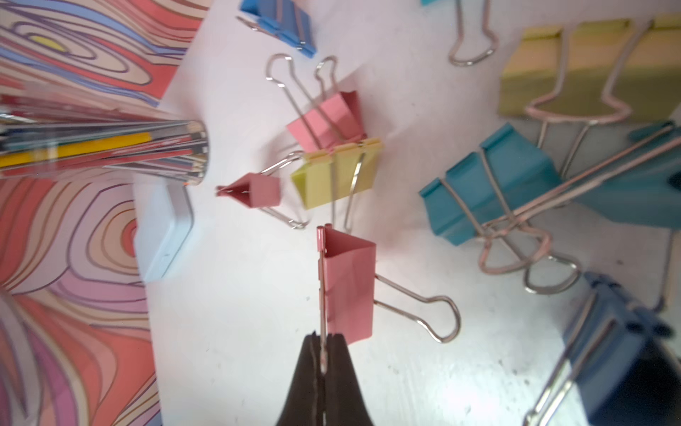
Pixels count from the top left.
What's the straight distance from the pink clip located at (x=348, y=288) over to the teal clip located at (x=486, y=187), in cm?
It comes to 7.4 cm.
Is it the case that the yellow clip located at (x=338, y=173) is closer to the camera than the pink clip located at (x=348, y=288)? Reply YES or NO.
NO
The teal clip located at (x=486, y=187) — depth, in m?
Its depth is about 0.104 m.
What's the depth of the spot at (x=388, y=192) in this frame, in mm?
About 153 mm from the camera.
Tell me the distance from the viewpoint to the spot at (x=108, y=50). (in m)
Estimated at 0.346 m.
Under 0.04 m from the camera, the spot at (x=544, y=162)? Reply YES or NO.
NO
